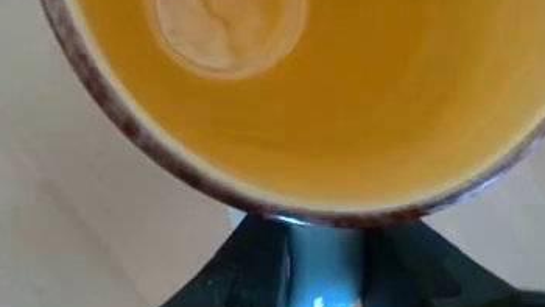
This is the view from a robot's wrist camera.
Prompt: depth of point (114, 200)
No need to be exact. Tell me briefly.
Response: Point (114, 200) is at a depth of 0.17 metres.

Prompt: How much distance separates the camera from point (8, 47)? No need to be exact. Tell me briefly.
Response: Looking through the camera, point (8, 47) is about 0.16 metres away.

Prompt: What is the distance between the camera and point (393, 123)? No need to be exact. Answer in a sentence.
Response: In this image, the depth of point (393, 123) is roughly 0.10 metres.

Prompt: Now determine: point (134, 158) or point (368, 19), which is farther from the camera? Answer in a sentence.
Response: Of point (134, 158) and point (368, 19), the more remote from the camera is point (134, 158).

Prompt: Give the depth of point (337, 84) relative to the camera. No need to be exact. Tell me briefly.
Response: The distance from the camera to point (337, 84) is 0.12 metres.

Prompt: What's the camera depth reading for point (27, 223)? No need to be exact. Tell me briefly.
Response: The depth at point (27, 223) is 0.17 metres.

